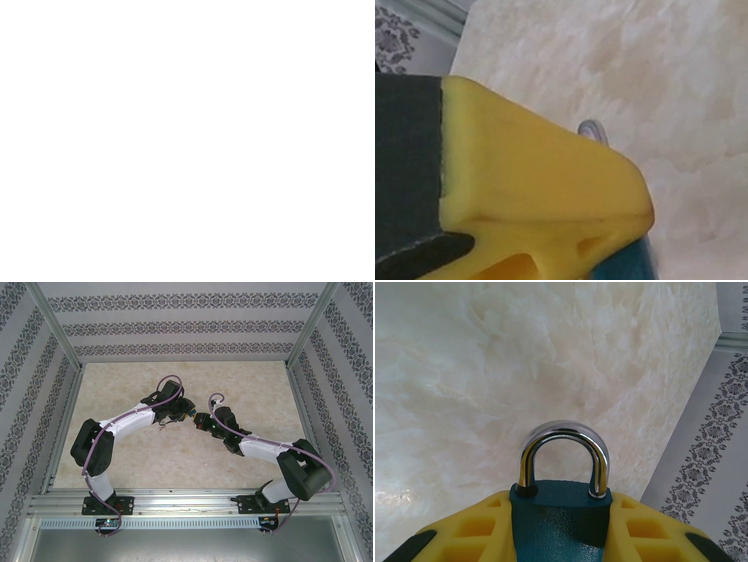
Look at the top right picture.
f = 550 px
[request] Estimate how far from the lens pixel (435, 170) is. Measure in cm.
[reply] I'd estimate 8.0 cm.
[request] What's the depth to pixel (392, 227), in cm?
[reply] That's 7.2 cm.
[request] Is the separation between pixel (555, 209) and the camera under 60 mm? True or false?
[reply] false
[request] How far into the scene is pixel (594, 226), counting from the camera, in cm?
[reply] About 8.5 cm from the camera.
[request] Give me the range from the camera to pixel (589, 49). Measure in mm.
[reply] Roughly 450 mm from the viewpoint.
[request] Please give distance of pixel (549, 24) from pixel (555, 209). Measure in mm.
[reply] Somewhere around 472 mm.
